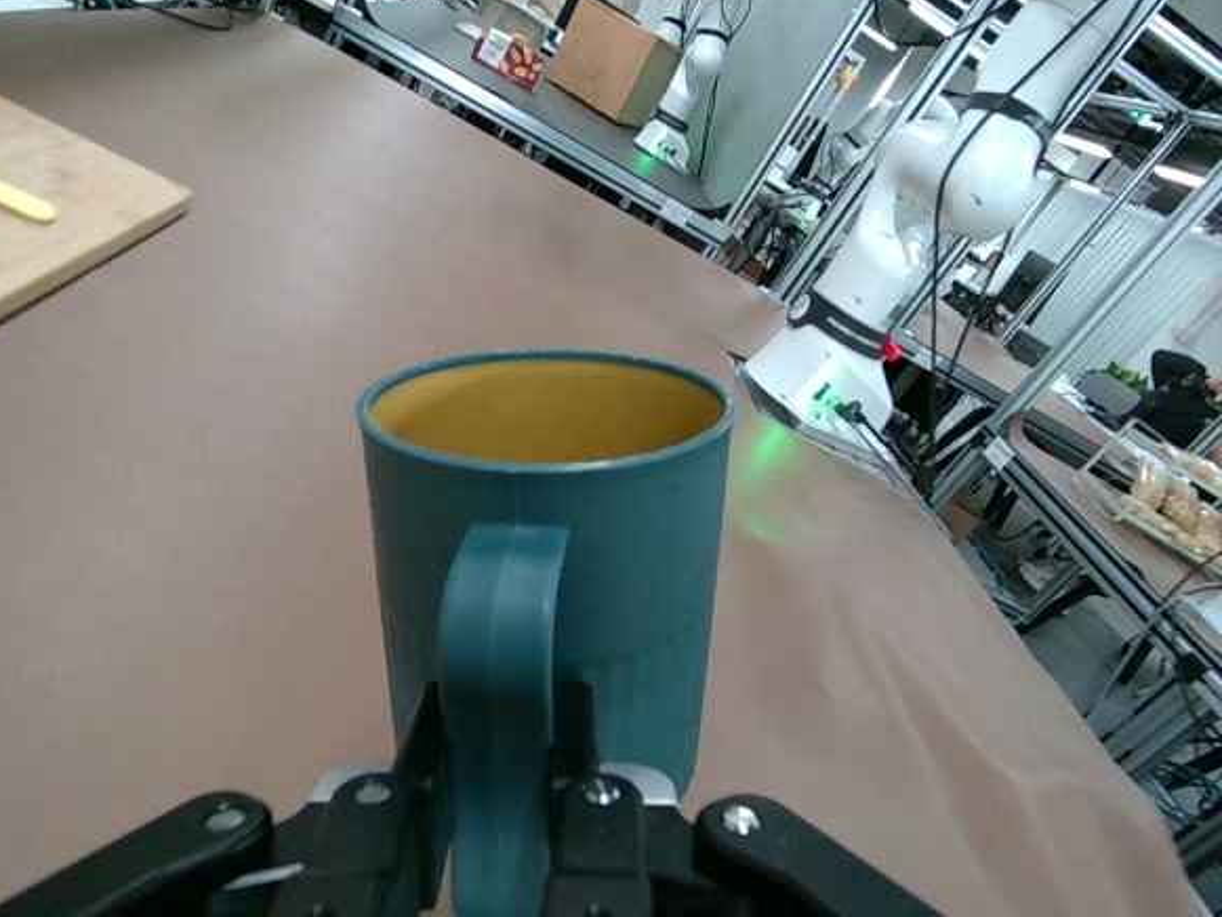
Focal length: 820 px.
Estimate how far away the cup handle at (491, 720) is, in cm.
12.5
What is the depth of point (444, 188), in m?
1.126
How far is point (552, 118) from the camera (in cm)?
217.2
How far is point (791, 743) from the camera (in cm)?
49.3
